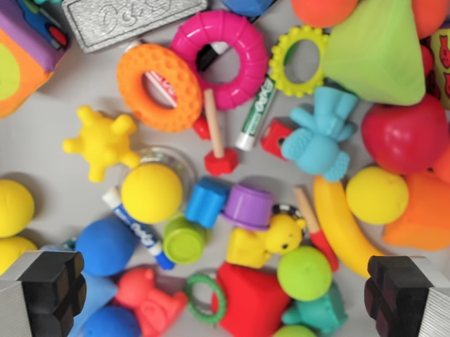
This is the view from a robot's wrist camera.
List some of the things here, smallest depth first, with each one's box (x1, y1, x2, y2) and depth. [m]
- pink ring: [171, 11, 269, 110], 0.316 m
- orange ring: [117, 44, 202, 132], 0.321 m
- red apple: [361, 94, 449, 174], 0.329 m
- yellow spiky toy: [269, 25, 328, 98], 0.336 m
- yellow spiky toy: [63, 106, 140, 183], 0.340 m
- yellow ball: [122, 164, 183, 224], 0.350 m
- blue elephant toy: [282, 86, 358, 182], 0.353 m
- yellow ball: [346, 166, 409, 225], 0.359 m
- yellow ball: [0, 180, 34, 238], 0.368 m
- purple cup: [222, 184, 274, 231], 0.371 m
- blue ball: [75, 218, 137, 276], 0.377 m
- yellow ball: [0, 237, 37, 275], 0.379 m
- yellow banana: [314, 176, 385, 278], 0.383 m
- green ball: [277, 246, 333, 301], 0.388 m
- yellow toy animal: [226, 213, 306, 269], 0.395 m
- dry erase marker: [102, 187, 174, 270], 0.413 m

